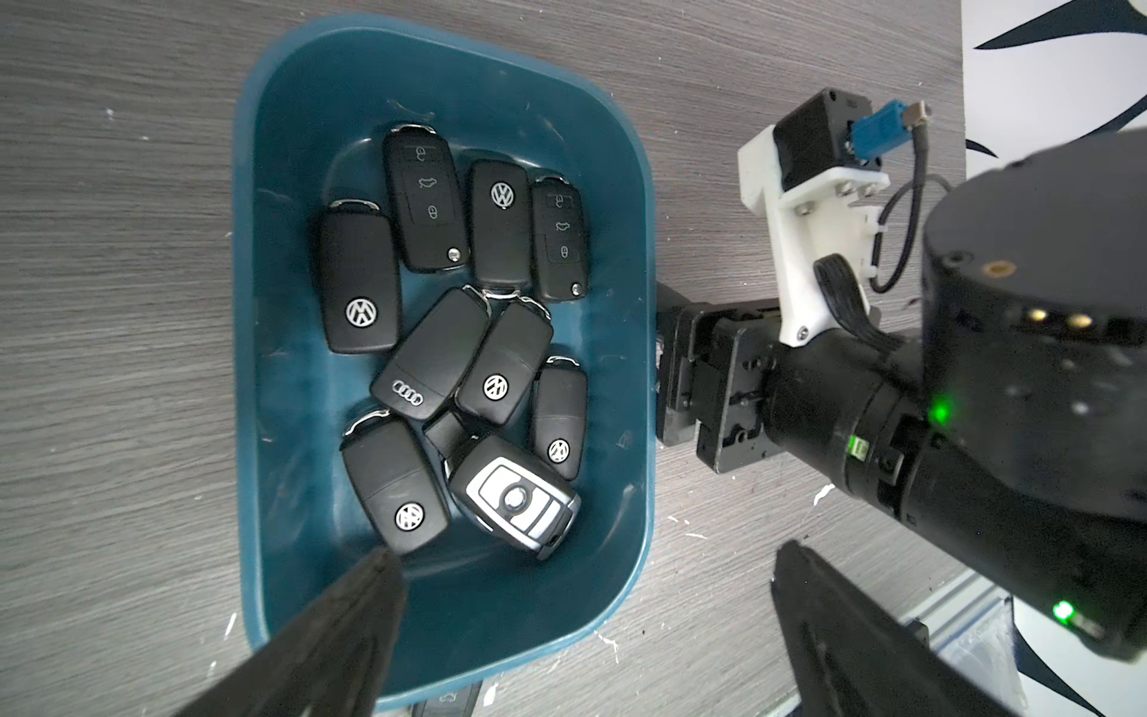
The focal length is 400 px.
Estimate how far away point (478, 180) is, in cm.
20.5
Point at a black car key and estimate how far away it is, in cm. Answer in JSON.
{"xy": [420, 162], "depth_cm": 19.4}
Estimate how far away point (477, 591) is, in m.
0.207
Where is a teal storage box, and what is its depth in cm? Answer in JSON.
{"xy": [360, 73], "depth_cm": 16.3}
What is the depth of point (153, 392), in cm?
17.1
